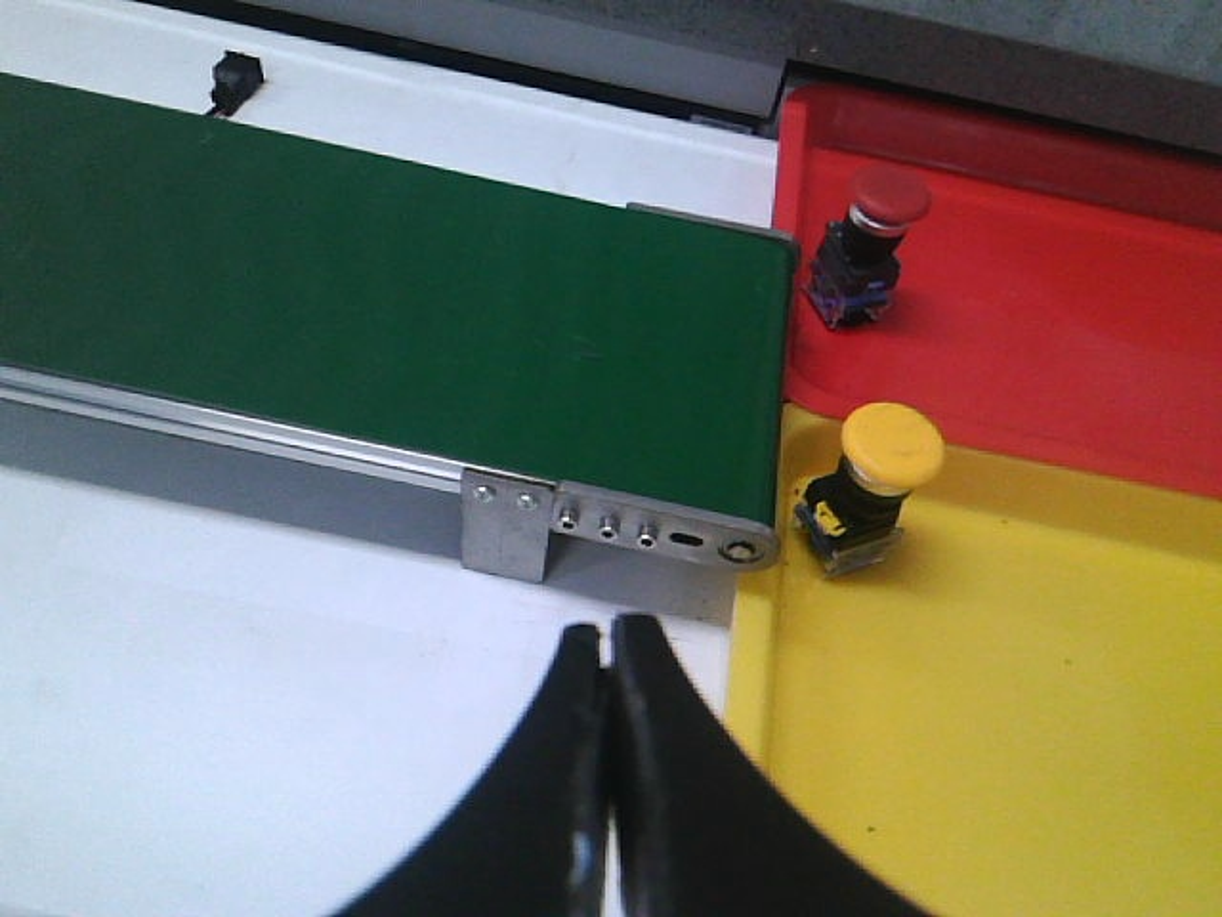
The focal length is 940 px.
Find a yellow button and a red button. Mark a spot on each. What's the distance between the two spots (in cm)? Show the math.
Yellow button: at (892, 444), depth: about 34.3 cm
Red button: at (892, 195), depth: about 42.9 cm
Offset across the image: about 11.5 cm
Depth offset = 42.9 - 34.3 = 8.6 cm
Distance = sqrt(offset across the image^2 + depth offset^2) = sqrt(11.5^2 + 8.6^2) = 14.4 cm
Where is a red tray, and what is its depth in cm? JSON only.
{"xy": [1051, 329], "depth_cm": 49.8}
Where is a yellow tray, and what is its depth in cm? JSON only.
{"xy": [986, 707], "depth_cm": 36.7}
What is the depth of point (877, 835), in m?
0.334
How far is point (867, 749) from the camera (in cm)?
35.2
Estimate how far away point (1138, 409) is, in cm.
47.0
